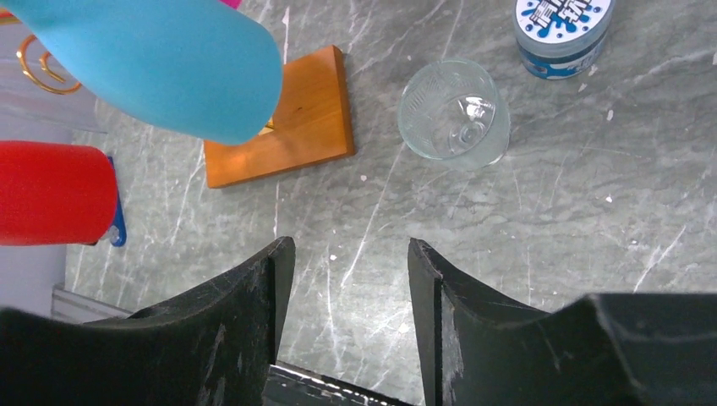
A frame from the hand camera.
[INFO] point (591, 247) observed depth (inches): 11.6
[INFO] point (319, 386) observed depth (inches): 16.2
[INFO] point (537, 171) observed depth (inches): 12.4
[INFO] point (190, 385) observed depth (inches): 2.5
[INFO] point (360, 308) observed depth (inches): 15.4
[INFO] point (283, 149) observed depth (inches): 16.4
